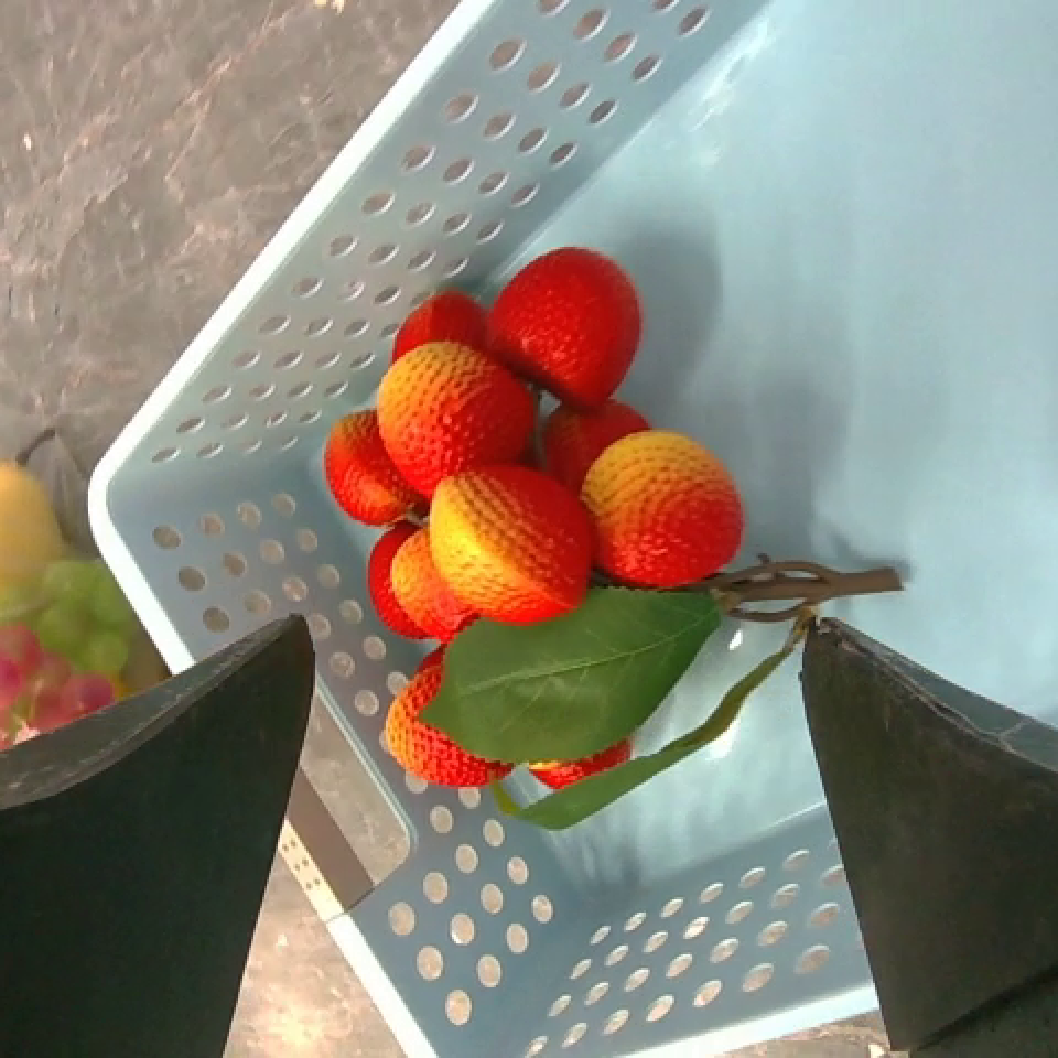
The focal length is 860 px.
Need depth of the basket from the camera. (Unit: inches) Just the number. 8.2
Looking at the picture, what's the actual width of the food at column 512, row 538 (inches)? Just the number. 1.4
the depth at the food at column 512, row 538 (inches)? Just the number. 7.1
